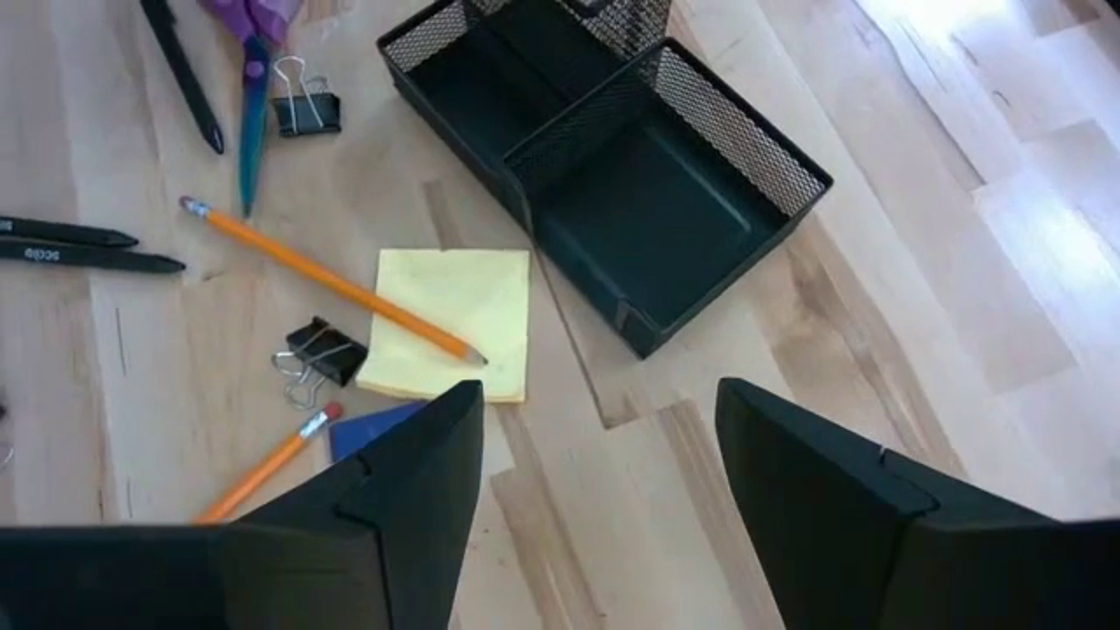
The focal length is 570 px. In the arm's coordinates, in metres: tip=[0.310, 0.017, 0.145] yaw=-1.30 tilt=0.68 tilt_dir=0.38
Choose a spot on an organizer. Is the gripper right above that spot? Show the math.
Organizer: at (655, 184)
Where the gripper would land: (609, 459)
Error right in the picture ≈ 0.026 m
Error up in the picture ≈ 0.139 m
Picture right, in the arm's axes = (cos(yaw), sin(yaw)) = (cos(-1.30), sin(-1.30)) = (0.267, -0.964)
Picture up, in the arm's axes = (-sin(yaw), cos(yaw)) = (0.964, 0.267)
Move = error right · picture right + error up · picture up = 0.026 · (0.267, -0.964) + 0.139 · (0.964, 0.267) = (0.141, 0.012) m
Goal = tip + move = (0.310, 0.017) + (0.141, 0.012) = (0.451, 0.029) m
Distance to move = √(0.141² + 0.012²) = 0.142 m
Lined up (within 0.02 m)? 0.142 ≥ 0.02, so no
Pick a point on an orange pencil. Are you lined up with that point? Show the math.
Orange pencil: at (223, 221)
Where the gripper would land: (609, 459)
Error right in the picture ≈ -0.198 m
Error up in the picture ≈ 0.117 m
Picture right, in the arm's axes = (cos(yaw), sin(yaw)) = (cos(-1.30), sin(-1.30)) = (0.267, -0.964)
Picture up, in the arm's axes = (-sin(yaw), cos(yaw)) = (0.964, 0.267)
Move = error right · picture right + error up · picture up = -0.198 · (0.267, -0.964) + 0.117 · (0.964, 0.267) = (0.060, 0.222) m
Goal = tip + move = (0.310, 0.017) + (0.060, 0.222) = (0.370, 0.239) m
Distance to move = √(0.060² + 0.222²) = 0.230 m
Lined up (within 0.02 m)? 0.230 ≥ 0.02, so no
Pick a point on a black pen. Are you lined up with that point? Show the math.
Black pen: at (181, 69)
Where the gripper would land: (609, 459)
Error right in the picture ≈ -0.240 m
Error up in the picture ≈ 0.214 m
Picture right, in the arm's axes = (cos(yaw), sin(yaw)) = (cos(-1.30), sin(-1.30)) = (0.267, -0.964)
Picture up, in the arm's axes = (-sin(yaw), cos(yaw)) = (0.964, 0.267)
Move = error right · picture right + error up · picture up = -0.240 · (0.267, -0.964) + 0.214 · (0.964, 0.267) = (0.142, 0.288) m
Goal = tip + move = (0.310, 0.017) + (0.142, 0.288) = (0.452, 0.305) m
Distance to move = √(0.142² + 0.288²) = 0.321 m
Lined up (within 0.02 m)? 0.321 ≥ 0.02, so no
